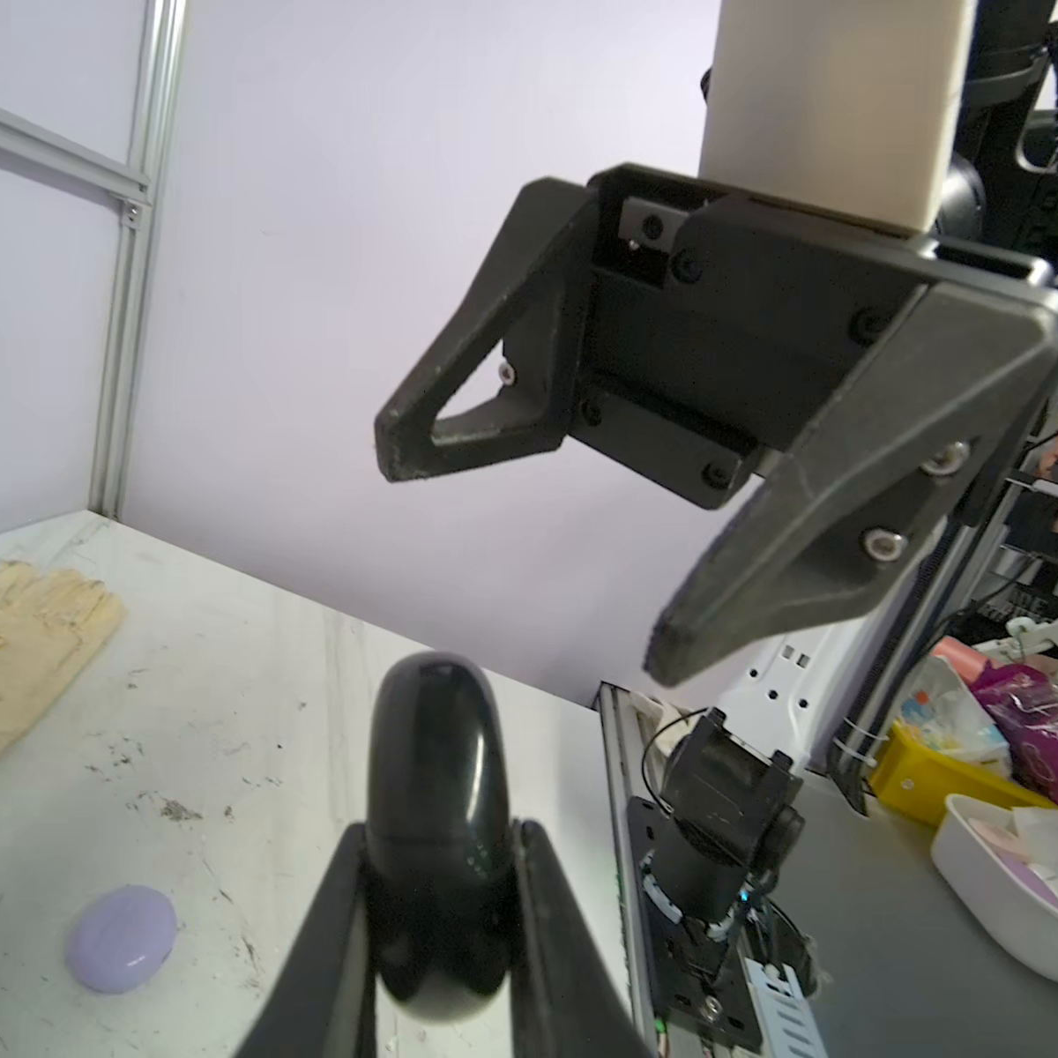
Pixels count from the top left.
(1) Looking at the picture, what's the actual width of the lilac case? Round it.
Solution: Just about 5cm.
